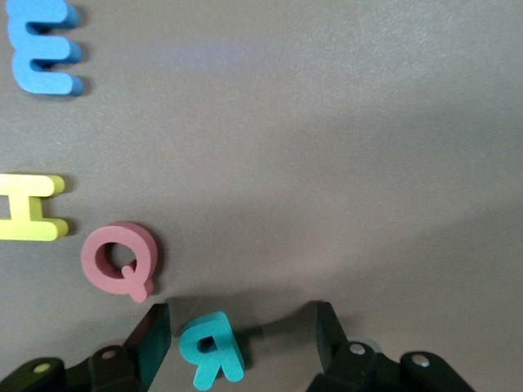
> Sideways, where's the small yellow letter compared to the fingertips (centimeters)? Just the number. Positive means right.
-9.1
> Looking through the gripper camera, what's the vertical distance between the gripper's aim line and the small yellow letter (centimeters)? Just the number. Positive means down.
-6.6
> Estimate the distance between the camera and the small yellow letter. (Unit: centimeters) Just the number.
13.4
